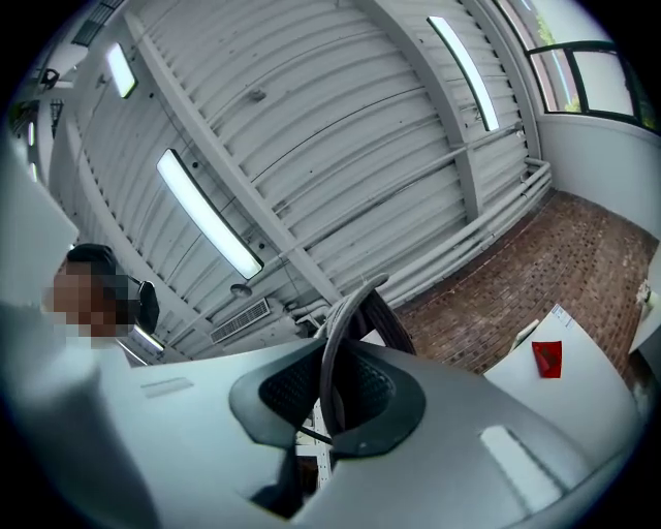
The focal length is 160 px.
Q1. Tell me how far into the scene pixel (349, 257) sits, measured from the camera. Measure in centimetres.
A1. approximately 165.8 centimetres

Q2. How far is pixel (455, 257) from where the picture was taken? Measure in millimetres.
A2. approximately 1307 millimetres

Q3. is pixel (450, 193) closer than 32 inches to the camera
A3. no

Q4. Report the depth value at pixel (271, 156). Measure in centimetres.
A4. approximately 110.3 centimetres

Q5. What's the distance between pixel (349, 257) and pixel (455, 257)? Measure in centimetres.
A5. approximately 109.5 centimetres

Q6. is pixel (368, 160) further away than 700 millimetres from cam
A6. yes

